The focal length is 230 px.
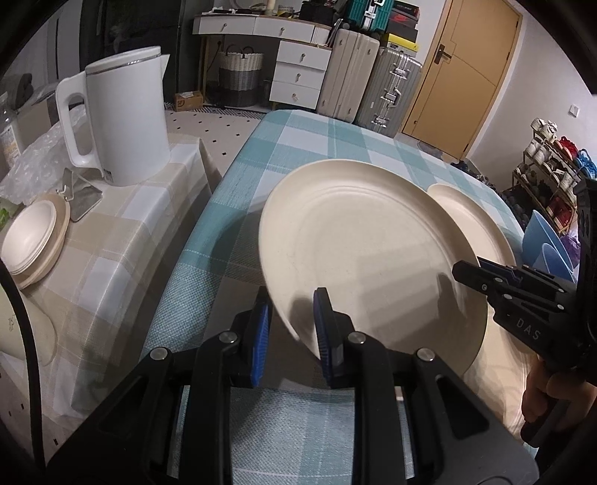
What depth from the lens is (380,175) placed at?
0.701 ft

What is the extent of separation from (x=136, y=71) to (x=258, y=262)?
40.2 centimetres

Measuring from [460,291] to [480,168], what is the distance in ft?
12.397

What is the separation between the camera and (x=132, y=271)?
329 mm

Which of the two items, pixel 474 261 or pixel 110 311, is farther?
pixel 110 311

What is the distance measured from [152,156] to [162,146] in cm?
3.8

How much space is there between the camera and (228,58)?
164.0 centimetres

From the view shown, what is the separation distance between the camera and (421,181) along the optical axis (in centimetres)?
43.7

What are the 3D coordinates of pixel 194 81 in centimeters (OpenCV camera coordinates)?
(-102.1, -159.6, 188.0)

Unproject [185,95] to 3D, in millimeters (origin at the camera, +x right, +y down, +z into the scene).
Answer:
(-1045, -1352, 1798)

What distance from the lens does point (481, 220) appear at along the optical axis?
0.344m

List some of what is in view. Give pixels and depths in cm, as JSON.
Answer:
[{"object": "large cream plate", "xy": [366, 261], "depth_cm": 17.1}, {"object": "side table", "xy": [123, 239], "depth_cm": 32.0}, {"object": "teal checked table", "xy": [224, 231], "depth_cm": 24.2}, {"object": "white kettle", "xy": [123, 119], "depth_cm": 31.1}]

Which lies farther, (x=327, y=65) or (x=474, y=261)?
(x=327, y=65)

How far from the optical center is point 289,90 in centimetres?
190.7

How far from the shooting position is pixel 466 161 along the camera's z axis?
9.028 ft

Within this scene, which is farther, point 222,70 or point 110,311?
point 222,70

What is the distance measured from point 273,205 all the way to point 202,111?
2248 mm

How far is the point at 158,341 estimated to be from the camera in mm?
150
